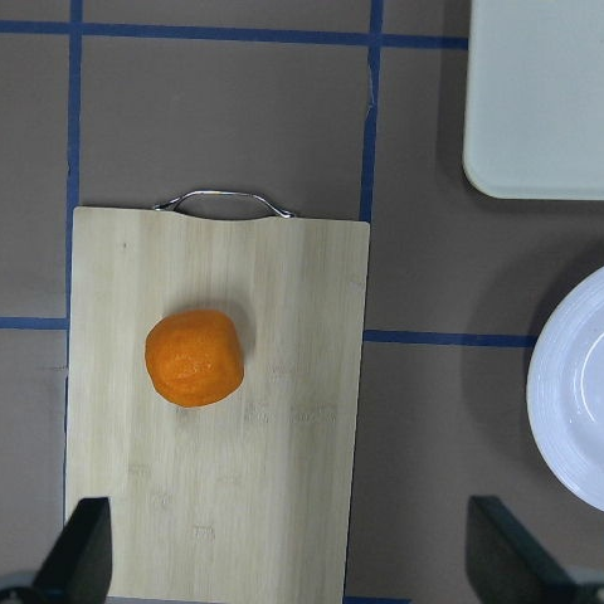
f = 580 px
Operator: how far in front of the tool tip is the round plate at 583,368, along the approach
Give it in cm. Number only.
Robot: 32.2
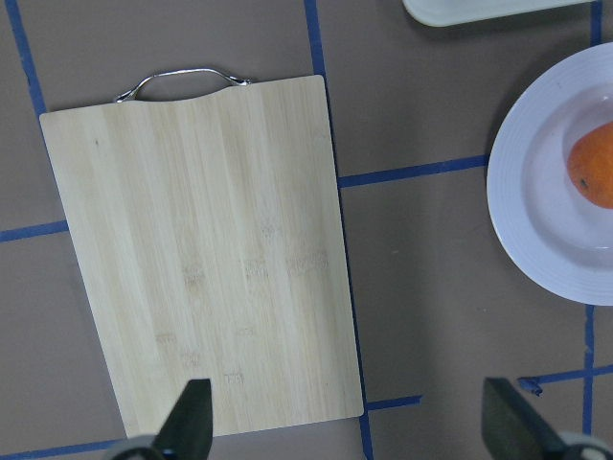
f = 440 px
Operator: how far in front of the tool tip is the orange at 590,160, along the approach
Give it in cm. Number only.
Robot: 21.7
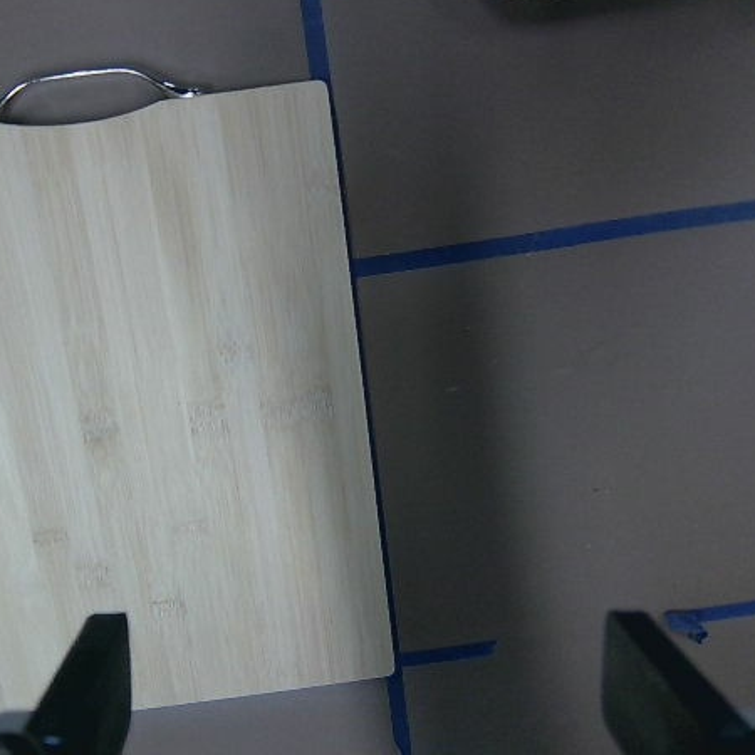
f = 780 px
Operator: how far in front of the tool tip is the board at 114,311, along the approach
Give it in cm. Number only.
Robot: 24.3
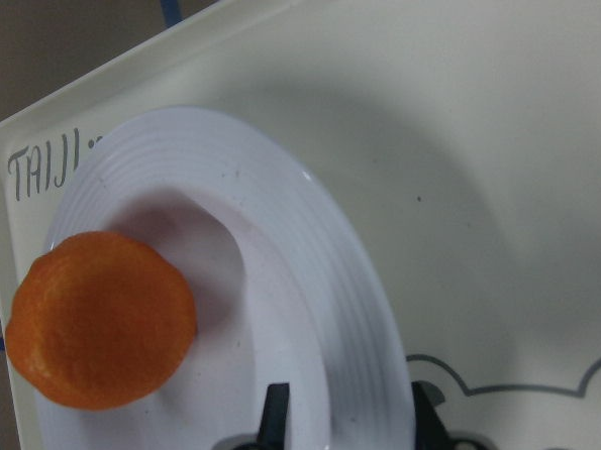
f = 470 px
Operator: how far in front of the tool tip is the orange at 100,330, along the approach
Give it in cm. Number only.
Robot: 0.9
